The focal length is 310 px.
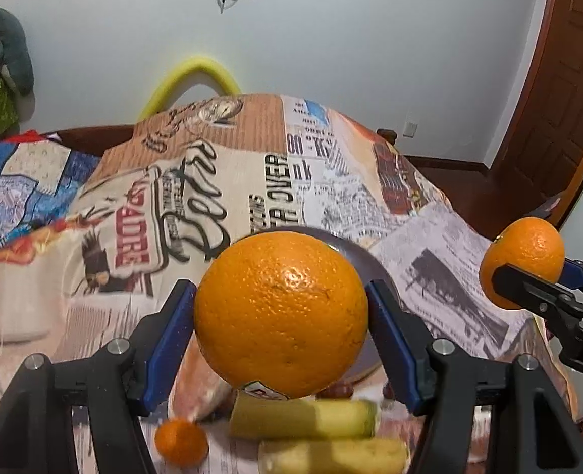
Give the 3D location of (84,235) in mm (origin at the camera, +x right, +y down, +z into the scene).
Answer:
(-235, 4, 297)

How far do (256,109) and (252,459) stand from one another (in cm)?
59.3

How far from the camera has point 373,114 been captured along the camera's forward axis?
1.624m

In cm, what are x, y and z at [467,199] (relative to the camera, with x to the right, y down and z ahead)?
(115.2, -21.6, 178.6)

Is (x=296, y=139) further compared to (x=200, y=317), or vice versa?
(x=296, y=139)

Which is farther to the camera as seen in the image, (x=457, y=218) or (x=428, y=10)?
(x=428, y=10)

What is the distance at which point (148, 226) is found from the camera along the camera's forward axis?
1.119 ft

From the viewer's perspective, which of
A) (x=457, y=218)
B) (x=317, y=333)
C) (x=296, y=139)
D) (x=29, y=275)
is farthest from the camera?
(x=296, y=139)

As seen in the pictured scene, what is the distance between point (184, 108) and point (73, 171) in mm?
376

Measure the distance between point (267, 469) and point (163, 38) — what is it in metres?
1.474

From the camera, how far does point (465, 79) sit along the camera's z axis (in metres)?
1.559

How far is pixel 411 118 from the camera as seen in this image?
1690 mm

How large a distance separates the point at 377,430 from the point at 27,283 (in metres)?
0.376

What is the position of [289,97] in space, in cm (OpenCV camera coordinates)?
(-0.2, -32.8, 68.3)

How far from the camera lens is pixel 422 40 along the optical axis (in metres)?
1.339

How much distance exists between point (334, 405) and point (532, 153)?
2269mm

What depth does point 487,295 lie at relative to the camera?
16.5 cm

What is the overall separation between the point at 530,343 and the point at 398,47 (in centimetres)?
156.4

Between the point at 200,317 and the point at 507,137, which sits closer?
the point at 200,317

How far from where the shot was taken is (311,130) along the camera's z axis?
0.620 metres

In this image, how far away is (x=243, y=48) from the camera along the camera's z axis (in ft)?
3.971

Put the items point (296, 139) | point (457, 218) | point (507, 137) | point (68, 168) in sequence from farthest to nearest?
point (507, 137)
point (68, 168)
point (296, 139)
point (457, 218)

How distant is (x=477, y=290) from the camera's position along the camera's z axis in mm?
377
